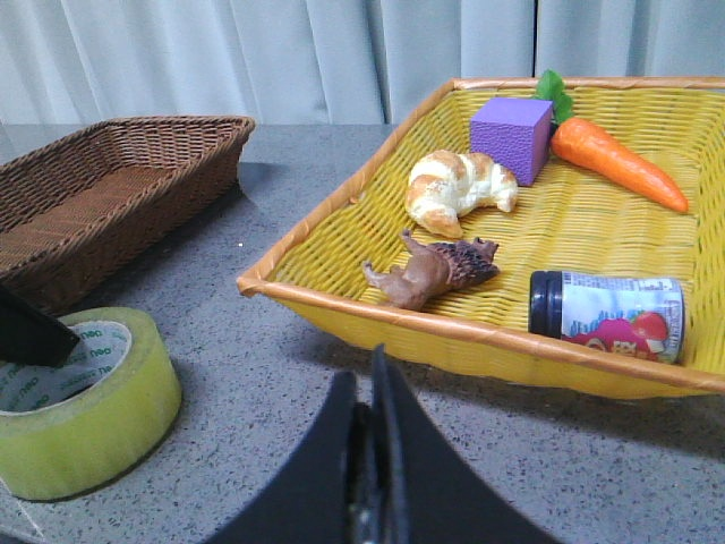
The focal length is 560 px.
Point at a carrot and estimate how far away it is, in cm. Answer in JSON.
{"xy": [617, 164], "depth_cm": 48.2}
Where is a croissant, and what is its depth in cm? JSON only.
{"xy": [453, 187], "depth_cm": 46.8}
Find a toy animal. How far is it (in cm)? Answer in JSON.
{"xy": [431, 273], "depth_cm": 37.8}
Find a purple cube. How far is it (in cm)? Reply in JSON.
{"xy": [512, 136], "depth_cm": 49.6}
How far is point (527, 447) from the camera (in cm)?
29.5
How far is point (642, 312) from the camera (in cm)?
30.3
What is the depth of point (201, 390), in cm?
36.3
